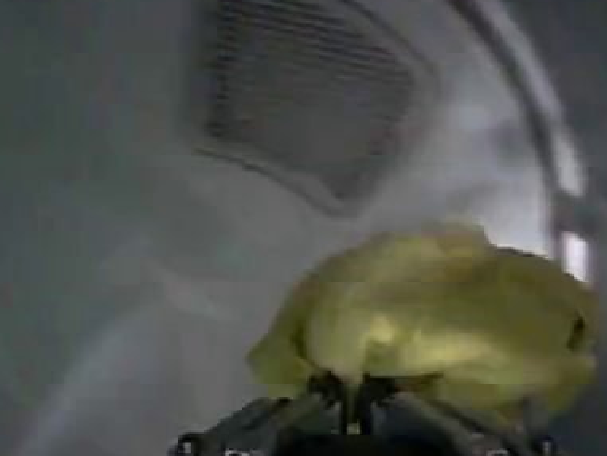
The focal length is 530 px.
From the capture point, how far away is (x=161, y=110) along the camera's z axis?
0.23 metres

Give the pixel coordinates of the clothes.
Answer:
[438, 316]

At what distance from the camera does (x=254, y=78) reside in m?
0.22

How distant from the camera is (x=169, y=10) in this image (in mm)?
210

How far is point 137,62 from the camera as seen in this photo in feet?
0.71

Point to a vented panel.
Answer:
(301, 77)

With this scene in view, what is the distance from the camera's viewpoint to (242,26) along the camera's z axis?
213mm
